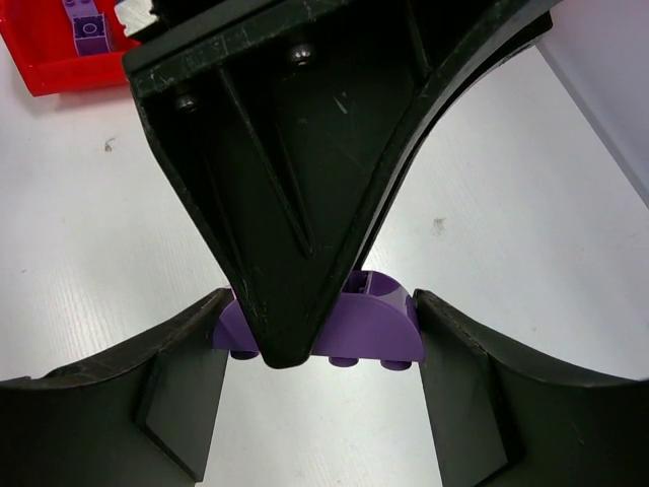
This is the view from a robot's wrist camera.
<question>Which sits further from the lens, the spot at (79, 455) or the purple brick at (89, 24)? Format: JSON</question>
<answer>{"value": "purple brick at (89, 24)"}</answer>
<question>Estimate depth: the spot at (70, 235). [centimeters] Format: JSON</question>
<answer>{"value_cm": 37.5}</answer>
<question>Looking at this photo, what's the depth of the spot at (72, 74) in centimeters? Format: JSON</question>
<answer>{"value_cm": 39.9}</answer>
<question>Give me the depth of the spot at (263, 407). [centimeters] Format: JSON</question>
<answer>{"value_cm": 34.2}</answer>
